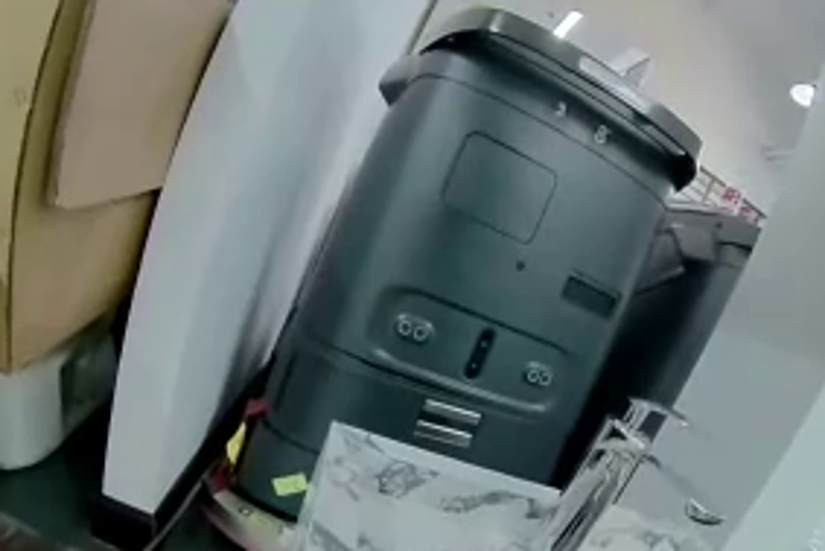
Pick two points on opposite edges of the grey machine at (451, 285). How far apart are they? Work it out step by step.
Real size ≈ 51.6 cm
Edges: (330, 235), (607, 351)
Size in the image = √((607 - 330)² + (351 - 235)²) = 300 px
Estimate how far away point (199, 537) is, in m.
0.70
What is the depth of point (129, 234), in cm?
47.7
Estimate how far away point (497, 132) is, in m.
0.62
